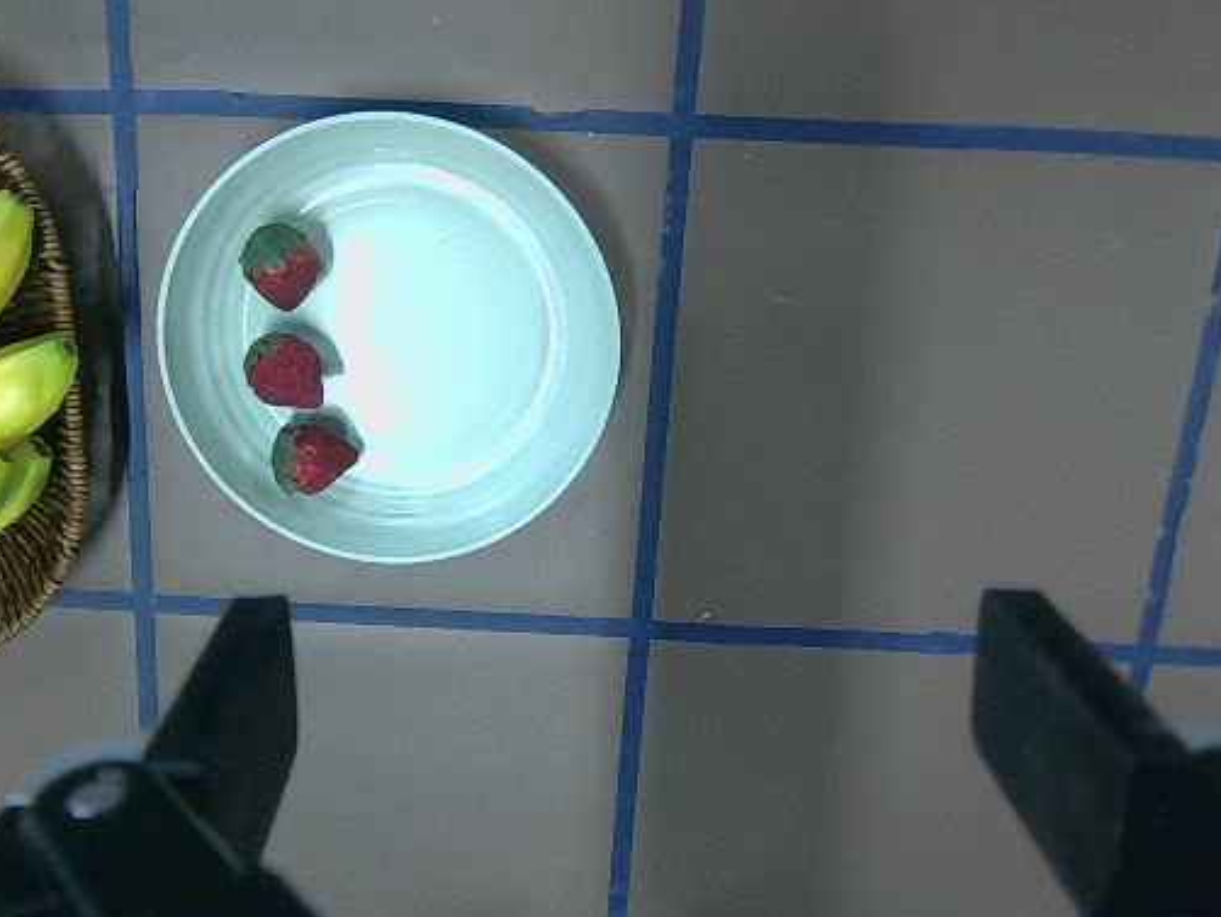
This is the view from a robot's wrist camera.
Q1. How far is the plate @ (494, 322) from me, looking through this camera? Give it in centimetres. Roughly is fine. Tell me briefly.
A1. From the viewpoint of this photo, the plate @ (494, 322) is 50 cm away.

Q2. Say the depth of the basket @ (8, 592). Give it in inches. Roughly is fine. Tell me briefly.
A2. From the lens, the basket @ (8, 592) is about 20 in away.

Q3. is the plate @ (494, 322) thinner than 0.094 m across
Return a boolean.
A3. false

